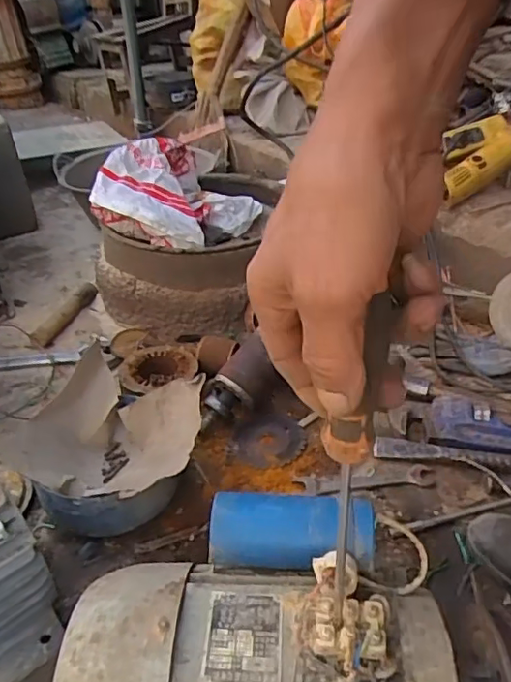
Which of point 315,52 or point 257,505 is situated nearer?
point 257,505

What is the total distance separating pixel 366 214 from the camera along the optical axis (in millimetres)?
216

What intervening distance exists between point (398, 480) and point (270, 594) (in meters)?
0.350

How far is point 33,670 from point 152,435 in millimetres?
282

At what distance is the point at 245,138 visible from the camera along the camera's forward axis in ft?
5.370

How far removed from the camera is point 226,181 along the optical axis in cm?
129.8

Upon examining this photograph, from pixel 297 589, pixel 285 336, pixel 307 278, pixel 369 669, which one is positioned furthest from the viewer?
pixel 297 589

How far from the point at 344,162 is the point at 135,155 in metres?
0.938

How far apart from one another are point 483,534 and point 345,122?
0.535 metres

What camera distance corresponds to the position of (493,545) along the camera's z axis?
60.0 centimetres

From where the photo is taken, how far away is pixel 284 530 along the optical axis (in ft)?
1.398

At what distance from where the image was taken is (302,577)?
0.433 metres

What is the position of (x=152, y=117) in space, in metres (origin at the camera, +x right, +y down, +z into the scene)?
(-0.380, -0.822, 2.079)

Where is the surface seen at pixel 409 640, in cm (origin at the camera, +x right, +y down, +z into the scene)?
(10.4, 20.1, 38.7)

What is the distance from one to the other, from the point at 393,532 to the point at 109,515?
320 millimetres

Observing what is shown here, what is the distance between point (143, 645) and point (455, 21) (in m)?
0.392

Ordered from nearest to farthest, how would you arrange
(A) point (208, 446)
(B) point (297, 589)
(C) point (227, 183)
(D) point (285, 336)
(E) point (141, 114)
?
(D) point (285, 336) → (B) point (297, 589) → (A) point (208, 446) → (C) point (227, 183) → (E) point (141, 114)

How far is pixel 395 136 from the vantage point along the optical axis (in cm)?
21.6

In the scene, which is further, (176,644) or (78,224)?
(78,224)

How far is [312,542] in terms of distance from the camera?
42.3cm

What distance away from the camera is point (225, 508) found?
435mm

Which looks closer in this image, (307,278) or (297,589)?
(307,278)

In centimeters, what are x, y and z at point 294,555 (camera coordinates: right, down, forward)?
(2.9, 15.9, 42.5)
